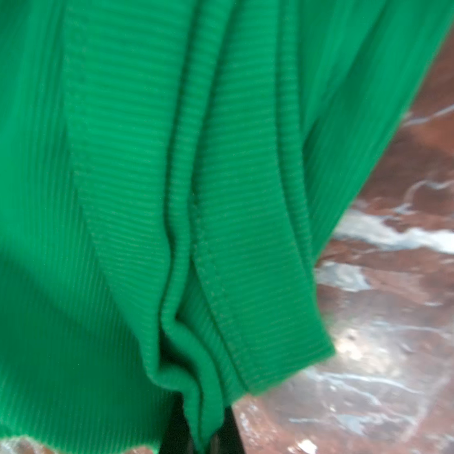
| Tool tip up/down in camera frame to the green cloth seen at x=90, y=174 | Up |
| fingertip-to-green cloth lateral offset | Left by 1.0 inches |
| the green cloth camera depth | 2.4 inches |
